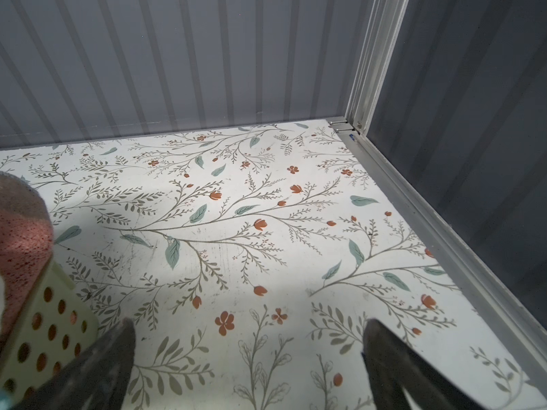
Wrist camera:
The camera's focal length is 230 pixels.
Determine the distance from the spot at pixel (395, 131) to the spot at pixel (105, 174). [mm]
467 mm
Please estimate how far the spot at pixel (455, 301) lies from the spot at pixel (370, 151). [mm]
263 mm
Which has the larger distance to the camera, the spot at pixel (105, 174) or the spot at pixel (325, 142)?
the spot at pixel (325, 142)
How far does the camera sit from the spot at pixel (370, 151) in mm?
420 mm
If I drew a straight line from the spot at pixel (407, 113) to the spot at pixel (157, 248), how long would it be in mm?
403 mm
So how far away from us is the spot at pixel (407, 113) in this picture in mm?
380 mm
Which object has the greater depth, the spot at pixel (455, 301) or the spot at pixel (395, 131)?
the spot at pixel (395, 131)
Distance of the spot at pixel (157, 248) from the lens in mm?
234 mm
